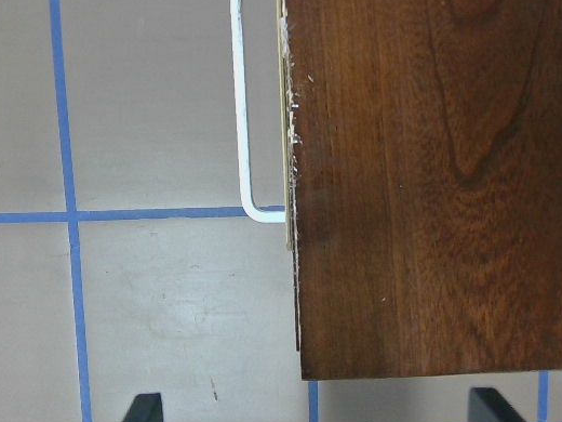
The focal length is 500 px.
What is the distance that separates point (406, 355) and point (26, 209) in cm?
40.0

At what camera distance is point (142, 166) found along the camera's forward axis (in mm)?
498

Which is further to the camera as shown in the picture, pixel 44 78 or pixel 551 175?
pixel 44 78

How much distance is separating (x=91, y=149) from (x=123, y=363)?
0.22 metres

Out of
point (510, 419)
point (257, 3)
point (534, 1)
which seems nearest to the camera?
point (510, 419)

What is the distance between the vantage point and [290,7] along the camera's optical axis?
0.916 ft

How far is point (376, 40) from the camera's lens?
0.28 m

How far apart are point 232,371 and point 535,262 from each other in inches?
12.99

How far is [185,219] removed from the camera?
503 millimetres

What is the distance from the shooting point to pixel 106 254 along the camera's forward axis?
50.7 centimetres

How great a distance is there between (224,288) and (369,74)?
29.5 cm

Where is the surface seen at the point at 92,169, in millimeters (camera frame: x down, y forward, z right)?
(-42, 499, -188)

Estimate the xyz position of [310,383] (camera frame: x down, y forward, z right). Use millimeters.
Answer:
(180, 521, 31)

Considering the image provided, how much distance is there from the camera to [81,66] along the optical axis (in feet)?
1.60

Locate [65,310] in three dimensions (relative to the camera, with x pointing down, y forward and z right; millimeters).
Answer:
(102, 513, -223)

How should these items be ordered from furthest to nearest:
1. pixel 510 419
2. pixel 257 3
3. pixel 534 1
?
pixel 257 3, pixel 534 1, pixel 510 419

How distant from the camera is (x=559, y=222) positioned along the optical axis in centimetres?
29.2

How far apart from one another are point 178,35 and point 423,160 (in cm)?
30.2

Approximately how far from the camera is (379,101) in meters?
0.28

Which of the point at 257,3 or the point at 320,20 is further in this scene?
the point at 257,3

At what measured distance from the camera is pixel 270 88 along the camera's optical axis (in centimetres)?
49.1

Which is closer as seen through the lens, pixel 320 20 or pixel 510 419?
pixel 510 419

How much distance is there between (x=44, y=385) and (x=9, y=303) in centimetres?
9.5
